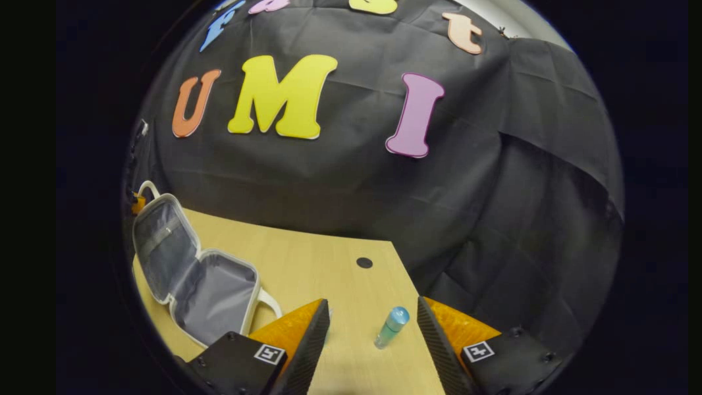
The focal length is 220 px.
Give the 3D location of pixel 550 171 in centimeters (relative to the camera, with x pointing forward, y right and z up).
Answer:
(57.1, 76.8, 15.4)

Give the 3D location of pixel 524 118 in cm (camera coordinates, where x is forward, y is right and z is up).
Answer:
(64.5, 71.5, 41.9)

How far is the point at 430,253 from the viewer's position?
907 mm

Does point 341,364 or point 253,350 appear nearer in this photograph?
point 253,350

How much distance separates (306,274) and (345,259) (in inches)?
6.12

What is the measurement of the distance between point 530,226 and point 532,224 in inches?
0.51

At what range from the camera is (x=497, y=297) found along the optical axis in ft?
2.301

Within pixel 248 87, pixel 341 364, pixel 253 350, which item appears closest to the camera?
pixel 253 350

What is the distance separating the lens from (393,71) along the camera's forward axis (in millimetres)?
618

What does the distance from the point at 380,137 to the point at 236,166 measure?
1.613ft

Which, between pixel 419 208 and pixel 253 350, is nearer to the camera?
pixel 253 350

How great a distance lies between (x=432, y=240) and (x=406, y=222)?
177 mm

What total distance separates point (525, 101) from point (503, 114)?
0.146 m

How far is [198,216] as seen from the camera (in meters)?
0.689

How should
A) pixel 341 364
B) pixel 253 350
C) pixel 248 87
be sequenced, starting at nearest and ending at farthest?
pixel 253 350 → pixel 341 364 → pixel 248 87

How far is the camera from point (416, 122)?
0.689 metres

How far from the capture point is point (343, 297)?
0.512 metres

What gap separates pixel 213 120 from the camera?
580 millimetres

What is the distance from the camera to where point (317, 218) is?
2.526ft

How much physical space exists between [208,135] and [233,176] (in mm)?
197

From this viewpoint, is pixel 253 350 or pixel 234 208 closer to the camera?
pixel 253 350

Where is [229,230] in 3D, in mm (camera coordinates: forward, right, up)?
(676, -436, -115)

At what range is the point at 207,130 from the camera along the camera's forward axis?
0.582 metres
